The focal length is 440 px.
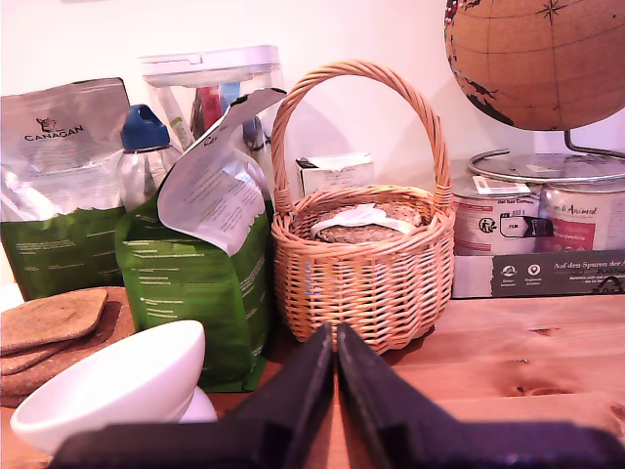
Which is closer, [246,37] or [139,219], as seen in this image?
[139,219]

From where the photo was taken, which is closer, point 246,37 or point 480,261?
point 480,261

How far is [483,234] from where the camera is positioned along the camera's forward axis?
481mm

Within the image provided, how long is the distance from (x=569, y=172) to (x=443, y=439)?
1.852 feet

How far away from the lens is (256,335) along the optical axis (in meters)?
0.399

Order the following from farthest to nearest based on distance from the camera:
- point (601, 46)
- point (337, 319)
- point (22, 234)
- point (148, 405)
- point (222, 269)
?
point (22, 234) → point (601, 46) → point (337, 319) → point (222, 269) → point (148, 405)

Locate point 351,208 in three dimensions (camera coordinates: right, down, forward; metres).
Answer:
(0.038, -0.038, 0.534)

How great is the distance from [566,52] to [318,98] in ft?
1.064

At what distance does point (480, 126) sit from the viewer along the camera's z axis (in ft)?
2.158

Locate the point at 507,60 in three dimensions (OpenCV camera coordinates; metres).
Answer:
(0.203, -0.194, 0.479)

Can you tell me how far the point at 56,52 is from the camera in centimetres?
62.8

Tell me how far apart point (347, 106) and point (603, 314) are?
42.2 centimetres

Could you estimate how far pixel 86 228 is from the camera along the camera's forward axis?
20.34 inches

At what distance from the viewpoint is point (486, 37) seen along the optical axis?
0.485 m

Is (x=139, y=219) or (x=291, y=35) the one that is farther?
(x=291, y=35)

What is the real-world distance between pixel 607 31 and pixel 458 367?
1.180 feet

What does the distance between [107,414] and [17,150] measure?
0.383 meters

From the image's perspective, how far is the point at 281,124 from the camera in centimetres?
40.4

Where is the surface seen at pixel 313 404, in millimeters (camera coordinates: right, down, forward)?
(-1, 34, 92)

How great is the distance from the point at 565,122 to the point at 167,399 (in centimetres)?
48.9

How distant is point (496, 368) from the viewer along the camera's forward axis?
0.393 metres

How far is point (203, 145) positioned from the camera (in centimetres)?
33.5

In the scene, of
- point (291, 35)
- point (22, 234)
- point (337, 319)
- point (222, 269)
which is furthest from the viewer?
point (291, 35)
